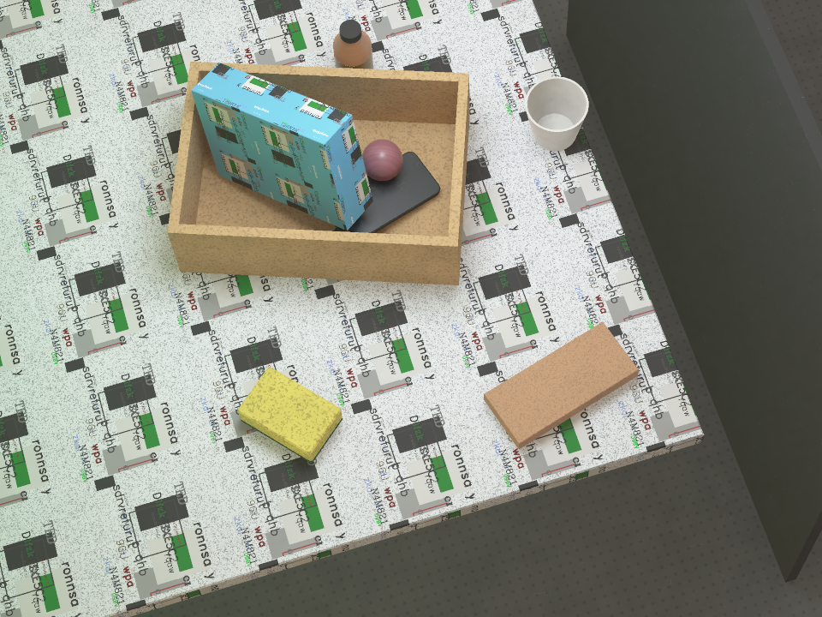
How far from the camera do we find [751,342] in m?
3.133

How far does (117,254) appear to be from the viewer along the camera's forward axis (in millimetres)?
2663

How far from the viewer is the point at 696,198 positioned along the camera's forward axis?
3.212 metres

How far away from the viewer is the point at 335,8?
110.76 inches

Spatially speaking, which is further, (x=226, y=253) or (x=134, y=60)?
(x=134, y=60)

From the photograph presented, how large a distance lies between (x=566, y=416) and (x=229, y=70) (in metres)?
0.637

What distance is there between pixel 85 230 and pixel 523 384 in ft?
2.121

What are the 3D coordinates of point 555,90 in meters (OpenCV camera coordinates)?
(0.199, -0.301, 2.684)

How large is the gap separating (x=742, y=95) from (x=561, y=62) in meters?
1.059

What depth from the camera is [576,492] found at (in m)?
3.453

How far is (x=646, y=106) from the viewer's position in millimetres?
3370

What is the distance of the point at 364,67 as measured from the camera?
8.839ft

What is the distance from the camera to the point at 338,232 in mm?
2531

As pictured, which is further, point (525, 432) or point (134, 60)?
point (134, 60)

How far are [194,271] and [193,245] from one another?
81 millimetres

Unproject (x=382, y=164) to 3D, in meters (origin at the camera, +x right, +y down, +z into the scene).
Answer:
(-0.039, -0.194, 2.617)
